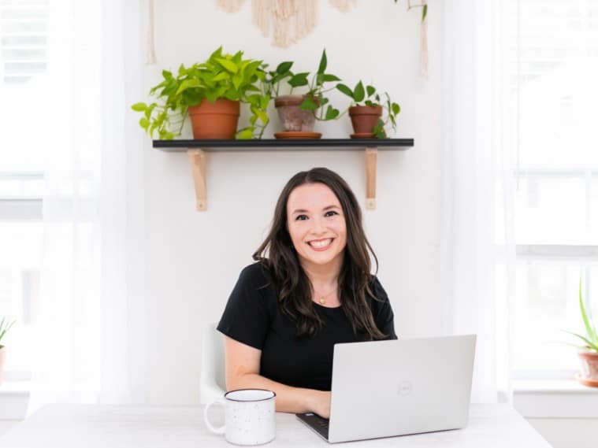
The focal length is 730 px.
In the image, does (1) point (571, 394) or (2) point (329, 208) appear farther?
(1) point (571, 394)

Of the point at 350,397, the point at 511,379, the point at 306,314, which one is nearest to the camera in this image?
the point at 350,397

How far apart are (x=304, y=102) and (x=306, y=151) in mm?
244

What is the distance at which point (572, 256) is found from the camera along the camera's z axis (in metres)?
2.66

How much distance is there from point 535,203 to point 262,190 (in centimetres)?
104

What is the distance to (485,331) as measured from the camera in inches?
99.4

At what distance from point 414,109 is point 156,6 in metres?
0.99

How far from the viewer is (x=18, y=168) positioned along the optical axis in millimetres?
2748

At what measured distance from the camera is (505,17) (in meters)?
2.56

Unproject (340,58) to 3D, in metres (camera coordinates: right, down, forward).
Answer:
(0.15, -0.59, 2.60)

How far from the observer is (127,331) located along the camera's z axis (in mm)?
2551

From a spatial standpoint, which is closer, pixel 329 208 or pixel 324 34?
pixel 329 208

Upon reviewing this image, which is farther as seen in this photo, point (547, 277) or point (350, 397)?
point (547, 277)

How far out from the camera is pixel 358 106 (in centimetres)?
246

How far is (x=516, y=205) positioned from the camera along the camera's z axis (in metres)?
2.59

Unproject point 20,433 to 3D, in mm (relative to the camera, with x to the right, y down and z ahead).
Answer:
(-579, 436, 1511)

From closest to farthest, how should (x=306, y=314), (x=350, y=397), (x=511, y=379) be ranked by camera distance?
(x=350, y=397), (x=306, y=314), (x=511, y=379)

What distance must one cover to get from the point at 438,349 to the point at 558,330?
5.30 feet

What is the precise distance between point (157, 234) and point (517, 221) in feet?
4.33

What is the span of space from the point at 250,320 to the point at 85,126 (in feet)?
3.55

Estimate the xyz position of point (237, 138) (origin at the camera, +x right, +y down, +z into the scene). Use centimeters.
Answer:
(-21, -30, 252)

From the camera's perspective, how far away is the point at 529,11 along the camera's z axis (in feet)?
8.76

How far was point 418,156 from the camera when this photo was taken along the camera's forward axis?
2612 millimetres
